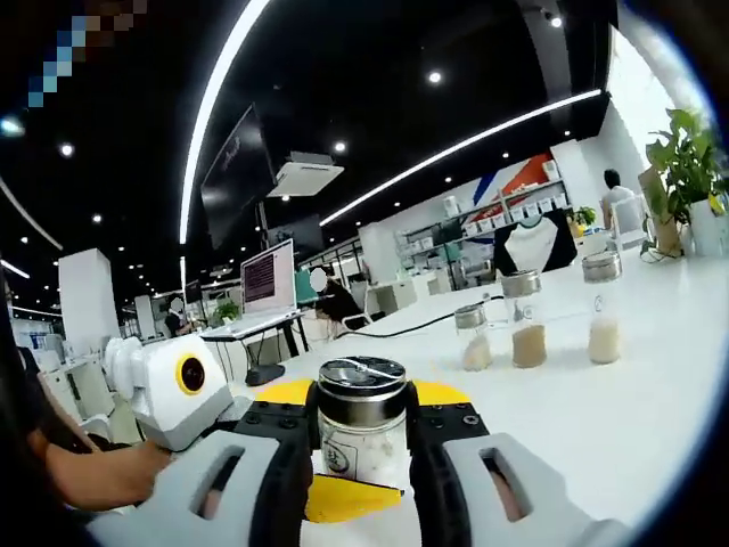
What's the straight distance from the laptop near (268, 276) over to the bottle near (361, 439) (cm)? No need to be exact.
Answer:
Around 81cm, point to point.
How far apart, point to point, are the spot at pixel (398, 318) and the spot at pixel (515, 269) (cm)? No need to be exact.
Answer:
The distance is about 66cm.
If you stretched a string from the spot at pixel (363, 247) straight to the spot at pixel (396, 112), how long would it be (cm)? No need to be exact.
Answer:
I'd say 356cm.
closer to camera: the laptop near (268, 276) or the bottle near (361, 439)?
Answer:
The bottle, by the look of it.
How far off is the spot at pixel (533, 129) from the spot at pixel (474, 253) (cm)? No need to be exact.
Answer:
Close to 303cm.
Which is closer to the camera if you compare the spot at pixel (363, 247) and the spot at pixel (396, 112)?
Answer:
Closer: the spot at pixel (396, 112)
What is the depth separation between the spot at pixel (398, 318) and the spot at pixel (474, 253), the farther of the two (cm)? No need to be exact.
Answer:
by 396cm
